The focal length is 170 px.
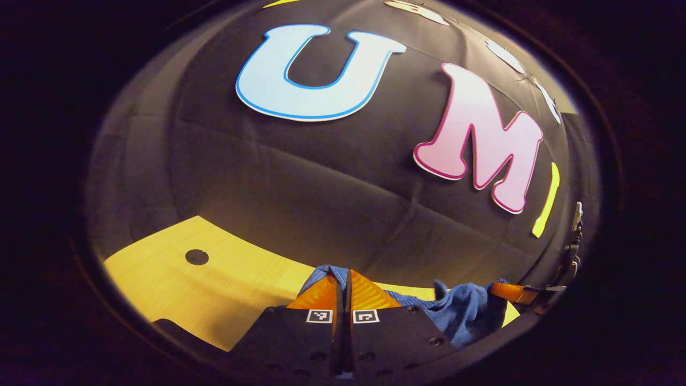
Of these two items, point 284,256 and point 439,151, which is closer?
point 439,151

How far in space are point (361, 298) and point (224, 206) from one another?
387 mm

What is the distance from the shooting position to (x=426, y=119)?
233mm

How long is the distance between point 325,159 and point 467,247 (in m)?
0.371

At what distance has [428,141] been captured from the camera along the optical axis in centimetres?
24.6

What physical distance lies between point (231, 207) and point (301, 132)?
249 millimetres

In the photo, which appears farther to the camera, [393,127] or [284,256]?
[284,256]

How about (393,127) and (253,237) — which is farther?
(253,237)

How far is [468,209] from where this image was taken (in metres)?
0.270

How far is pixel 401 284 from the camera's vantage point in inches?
13.65

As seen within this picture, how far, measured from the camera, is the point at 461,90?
0.652ft

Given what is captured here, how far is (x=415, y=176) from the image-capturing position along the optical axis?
0.266 meters

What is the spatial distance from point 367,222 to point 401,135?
0.592ft

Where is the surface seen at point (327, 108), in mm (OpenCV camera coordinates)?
(-25, -168, 247)

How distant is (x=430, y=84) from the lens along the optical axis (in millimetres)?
208

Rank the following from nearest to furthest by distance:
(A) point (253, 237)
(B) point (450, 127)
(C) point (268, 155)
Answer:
(B) point (450, 127), (C) point (268, 155), (A) point (253, 237)

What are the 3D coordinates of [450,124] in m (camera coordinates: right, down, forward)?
(0.188, -0.143, 0.227)

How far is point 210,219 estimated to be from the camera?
0.360 metres

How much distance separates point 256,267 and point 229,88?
485mm

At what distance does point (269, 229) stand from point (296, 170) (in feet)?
0.515

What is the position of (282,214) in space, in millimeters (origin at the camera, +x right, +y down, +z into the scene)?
(-118, 38, 319)

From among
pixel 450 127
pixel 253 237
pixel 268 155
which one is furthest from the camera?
pixel 253 237

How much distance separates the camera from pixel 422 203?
277mm
